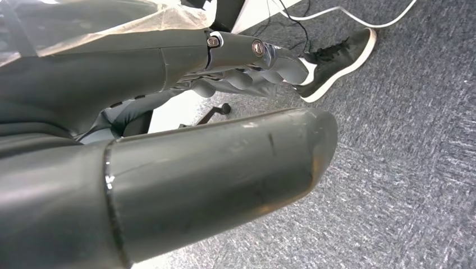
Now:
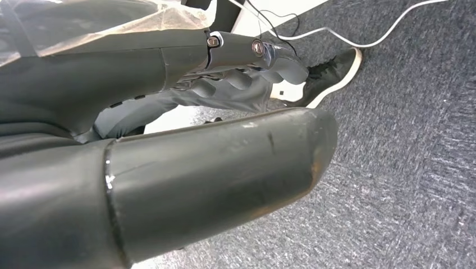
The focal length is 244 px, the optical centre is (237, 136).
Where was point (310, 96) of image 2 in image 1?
[321, 79]
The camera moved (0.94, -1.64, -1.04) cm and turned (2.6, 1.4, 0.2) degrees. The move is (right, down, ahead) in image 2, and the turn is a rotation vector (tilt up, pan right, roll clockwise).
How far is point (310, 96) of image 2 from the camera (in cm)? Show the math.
Match in image 1: (321, 79)
Lens distortion: small
Without the rotation = (321, 79) rotated by (-2.6, -1.4, -0.2) degrees = (313, 91)
Shift in y = 91 - 96 = -5 px, too small to triangulate
Estimated depth ≈ 88.5 cm
